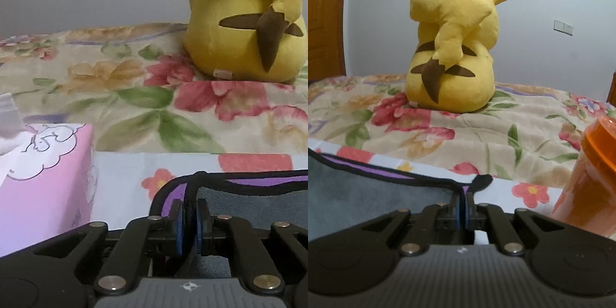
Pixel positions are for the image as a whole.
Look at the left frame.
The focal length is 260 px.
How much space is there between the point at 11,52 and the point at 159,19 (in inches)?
38.04

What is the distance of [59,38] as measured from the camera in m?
0.59

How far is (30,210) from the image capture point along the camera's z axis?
0.12 metres

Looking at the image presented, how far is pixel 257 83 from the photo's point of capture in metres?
0.39

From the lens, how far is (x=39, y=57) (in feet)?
1.63

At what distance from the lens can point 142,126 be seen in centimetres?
31.9

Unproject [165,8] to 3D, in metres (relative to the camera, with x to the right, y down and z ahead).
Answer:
(0.039, -0.760, 1.223)

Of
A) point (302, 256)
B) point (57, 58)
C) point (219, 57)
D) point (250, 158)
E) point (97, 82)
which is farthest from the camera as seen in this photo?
point (57, 58)

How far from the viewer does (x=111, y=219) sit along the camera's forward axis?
192 millimetres

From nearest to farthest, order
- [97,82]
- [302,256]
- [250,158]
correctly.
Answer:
1. [302,256]
2. [250,158]
3. [97,82]

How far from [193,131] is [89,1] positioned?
4.107 ft

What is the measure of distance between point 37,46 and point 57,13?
90.8 centimetres

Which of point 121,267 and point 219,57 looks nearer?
point 121,267

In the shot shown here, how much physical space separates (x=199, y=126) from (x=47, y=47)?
434 millimetres

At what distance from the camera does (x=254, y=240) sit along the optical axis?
0.08 meters

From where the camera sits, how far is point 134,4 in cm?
121.7

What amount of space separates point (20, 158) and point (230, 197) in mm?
152

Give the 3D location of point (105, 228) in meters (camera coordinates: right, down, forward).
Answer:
(-0.019, 0.028, 0.097)

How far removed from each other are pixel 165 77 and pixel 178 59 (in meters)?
0.08

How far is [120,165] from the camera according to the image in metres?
0.24

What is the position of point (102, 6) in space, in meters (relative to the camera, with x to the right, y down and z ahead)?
(-0.299, -0.776, 1.223)

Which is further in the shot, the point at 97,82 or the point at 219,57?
the point at 97,82

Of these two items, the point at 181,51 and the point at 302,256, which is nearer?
the point at 302,256
